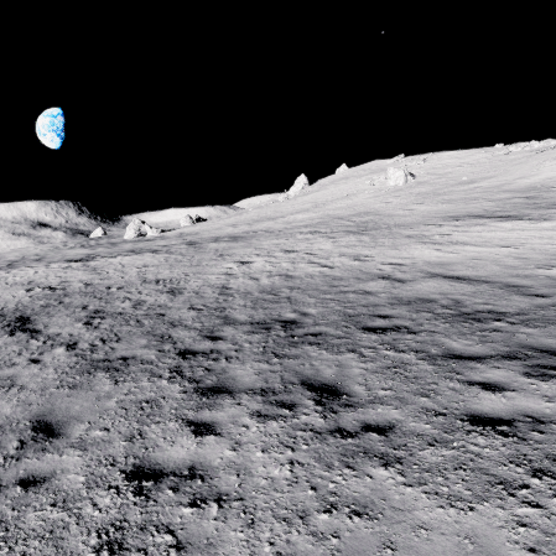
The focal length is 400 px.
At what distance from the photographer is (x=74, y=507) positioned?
3.96 m

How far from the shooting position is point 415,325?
8.82 metres

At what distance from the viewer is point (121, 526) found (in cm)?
362

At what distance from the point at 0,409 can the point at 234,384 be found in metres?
3.93

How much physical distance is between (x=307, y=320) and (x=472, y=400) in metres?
5.17

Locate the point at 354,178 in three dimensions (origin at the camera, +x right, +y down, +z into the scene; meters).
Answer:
(11.83, -15.10, 61.66)

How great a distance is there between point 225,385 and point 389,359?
9.57ft

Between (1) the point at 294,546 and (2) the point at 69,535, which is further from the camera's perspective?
(2) the point at 69,535

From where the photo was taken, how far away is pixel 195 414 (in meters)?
5.69

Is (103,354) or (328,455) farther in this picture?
(103,354)

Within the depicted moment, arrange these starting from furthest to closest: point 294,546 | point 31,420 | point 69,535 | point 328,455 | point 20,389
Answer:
1. point 20,389
2. point 31,420
3. point 328,455
4. point 69,535
5. point 294,546

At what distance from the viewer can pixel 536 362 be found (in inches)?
249

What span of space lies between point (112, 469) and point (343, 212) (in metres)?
38.7

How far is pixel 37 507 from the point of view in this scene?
4011 millimetres

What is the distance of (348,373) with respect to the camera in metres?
6.60

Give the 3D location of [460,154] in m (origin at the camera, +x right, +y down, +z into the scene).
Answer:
(25.24, -17.03, 55.69)

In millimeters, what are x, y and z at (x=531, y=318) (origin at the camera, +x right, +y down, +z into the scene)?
(5464, 893, 8480)

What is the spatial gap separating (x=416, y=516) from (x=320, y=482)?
3.20 feet

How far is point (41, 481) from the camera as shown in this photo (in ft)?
14.6

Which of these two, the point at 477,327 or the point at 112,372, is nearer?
the point at 112,372

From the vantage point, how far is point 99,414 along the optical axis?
5.99 m

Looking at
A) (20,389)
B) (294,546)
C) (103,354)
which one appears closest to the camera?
(294,546)

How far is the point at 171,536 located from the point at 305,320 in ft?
22.9
